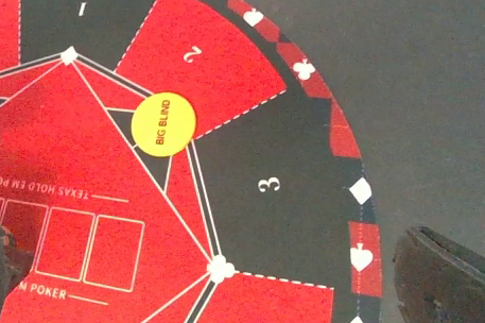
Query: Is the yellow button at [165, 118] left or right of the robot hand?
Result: Left
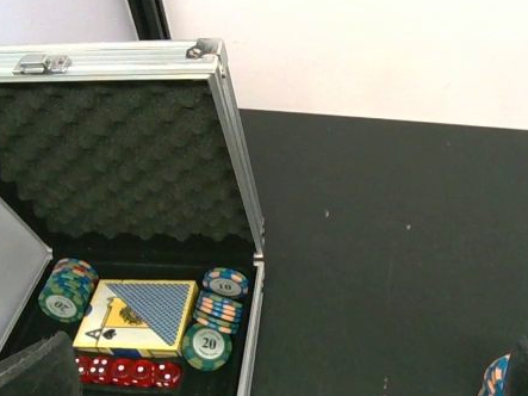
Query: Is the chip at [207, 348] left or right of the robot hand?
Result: Left
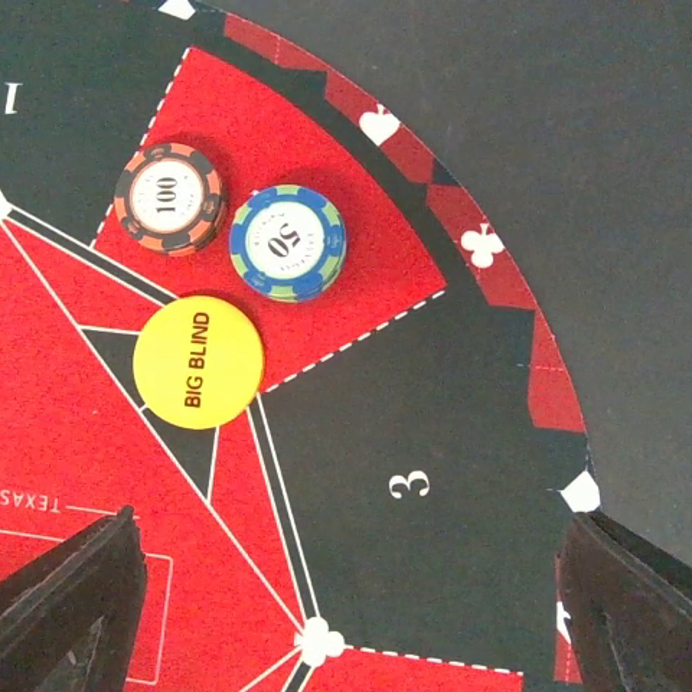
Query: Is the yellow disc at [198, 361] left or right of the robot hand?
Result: Left
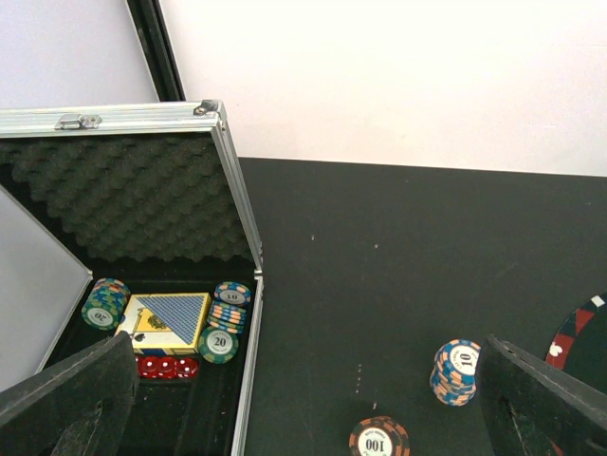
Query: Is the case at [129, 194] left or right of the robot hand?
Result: Left
